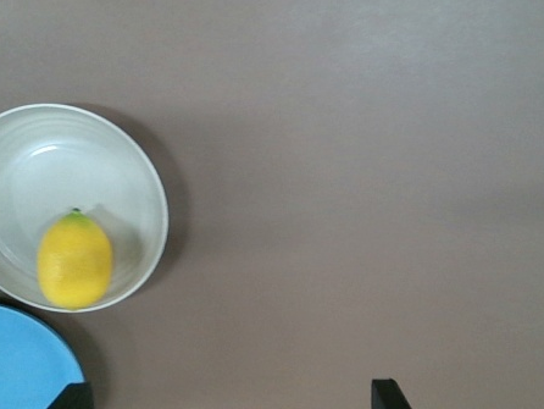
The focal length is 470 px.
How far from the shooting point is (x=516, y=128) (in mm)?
434

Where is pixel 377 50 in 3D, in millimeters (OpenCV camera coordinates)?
(92, -134, 416)

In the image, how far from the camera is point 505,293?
0.473 meters

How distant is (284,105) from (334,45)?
0.067 meters

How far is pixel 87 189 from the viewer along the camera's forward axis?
1.423 feet

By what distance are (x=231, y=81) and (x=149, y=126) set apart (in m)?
0.085

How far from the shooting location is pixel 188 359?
485mm

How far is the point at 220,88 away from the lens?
0.422 m

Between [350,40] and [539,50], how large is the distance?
16.7 centimetres

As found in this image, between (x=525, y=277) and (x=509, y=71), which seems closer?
(x=509, y=71)

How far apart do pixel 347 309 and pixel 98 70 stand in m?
0.326

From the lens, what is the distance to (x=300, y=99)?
425 millimetres

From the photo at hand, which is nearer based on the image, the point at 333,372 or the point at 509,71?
the point at 509,71

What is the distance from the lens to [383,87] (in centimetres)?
42.3

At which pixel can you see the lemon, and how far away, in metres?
(75, 258), 0.391 metres

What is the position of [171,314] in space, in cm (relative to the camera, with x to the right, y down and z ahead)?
(-10.2, 11.1, 47.3)

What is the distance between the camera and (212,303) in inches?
18.54

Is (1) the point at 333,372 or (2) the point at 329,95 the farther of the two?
(1) the point at 333,372
